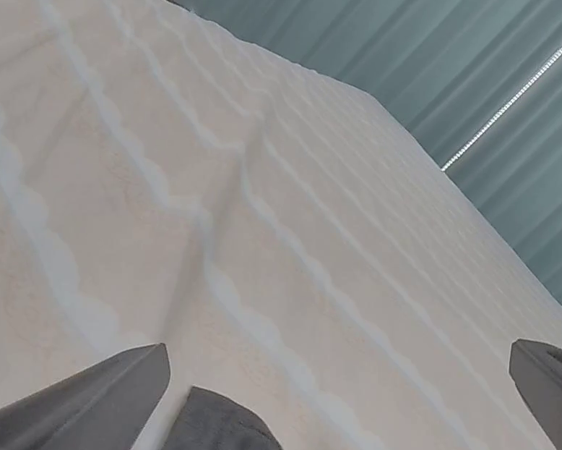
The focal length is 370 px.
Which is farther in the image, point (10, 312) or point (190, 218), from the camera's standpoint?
point (190, 218)

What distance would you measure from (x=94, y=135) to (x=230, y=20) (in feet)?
5.836

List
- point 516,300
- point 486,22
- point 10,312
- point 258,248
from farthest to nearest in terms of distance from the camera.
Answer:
point 486,22 > point 516,300 > point 258,248 > point 10,312

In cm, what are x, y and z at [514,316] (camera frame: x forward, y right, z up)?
(50.9, 35.4, -15.3)

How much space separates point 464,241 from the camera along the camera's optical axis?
613mm

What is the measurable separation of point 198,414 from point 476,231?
0.788 meters

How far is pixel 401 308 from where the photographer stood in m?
0.294

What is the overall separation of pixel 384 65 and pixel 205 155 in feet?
4.269

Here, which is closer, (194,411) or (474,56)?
(194,411)

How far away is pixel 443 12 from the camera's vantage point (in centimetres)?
118.2

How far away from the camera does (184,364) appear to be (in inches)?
5.75

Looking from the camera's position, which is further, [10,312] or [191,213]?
[191,213]

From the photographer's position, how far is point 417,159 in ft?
2.958

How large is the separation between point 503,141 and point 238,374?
1.337 metres

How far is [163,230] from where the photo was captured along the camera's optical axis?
0.187m

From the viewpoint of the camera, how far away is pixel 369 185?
46.4cm

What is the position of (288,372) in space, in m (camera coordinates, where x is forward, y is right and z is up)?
(0.178, 0.002, -0.071)

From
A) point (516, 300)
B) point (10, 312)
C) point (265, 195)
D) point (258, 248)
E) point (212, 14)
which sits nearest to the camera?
point (10, 312)

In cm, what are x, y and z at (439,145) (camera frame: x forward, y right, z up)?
(128.1, 58.4, 28.9)

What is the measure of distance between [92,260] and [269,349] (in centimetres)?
8.9

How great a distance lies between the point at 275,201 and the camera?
282mm

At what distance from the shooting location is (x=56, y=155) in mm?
170

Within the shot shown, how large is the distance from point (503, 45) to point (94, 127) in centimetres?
139.9
